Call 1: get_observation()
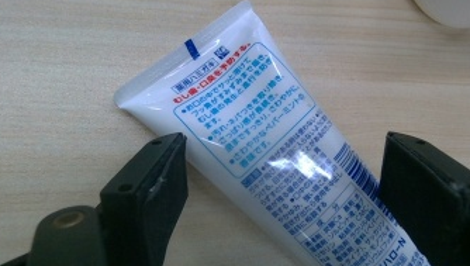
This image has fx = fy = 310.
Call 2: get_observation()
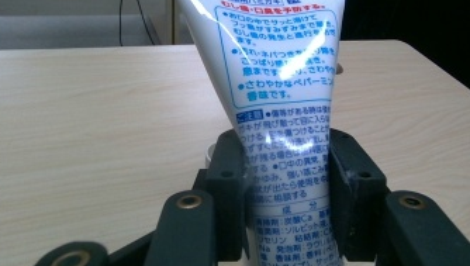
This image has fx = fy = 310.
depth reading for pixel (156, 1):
1.352 meters
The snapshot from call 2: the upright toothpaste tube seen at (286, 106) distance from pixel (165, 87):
0.339 meters
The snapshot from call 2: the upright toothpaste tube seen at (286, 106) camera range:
0.088 meters
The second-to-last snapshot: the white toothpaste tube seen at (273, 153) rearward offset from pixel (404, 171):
0.022 meters
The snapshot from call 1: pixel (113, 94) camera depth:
0.116 meters
